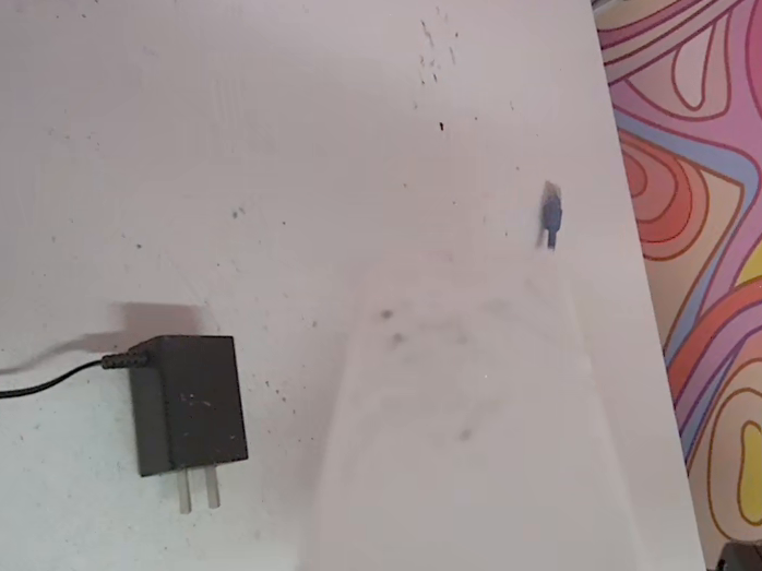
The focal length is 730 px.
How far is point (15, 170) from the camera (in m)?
0.275
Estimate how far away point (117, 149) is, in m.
0.309
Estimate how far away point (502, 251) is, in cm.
53.1
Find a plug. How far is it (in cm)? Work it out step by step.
Position in the image: (187, 382)
Edge pixels: (135, 428), (242, 417)
Apparent size = sqrt((242 - 135)^2 + (428 - 417)^2) = 108 px
Physical size: about 4.0 cm
Depth = focal length * physical size / apparent size = 730 * 4.0 / 108 = 27.0 cm
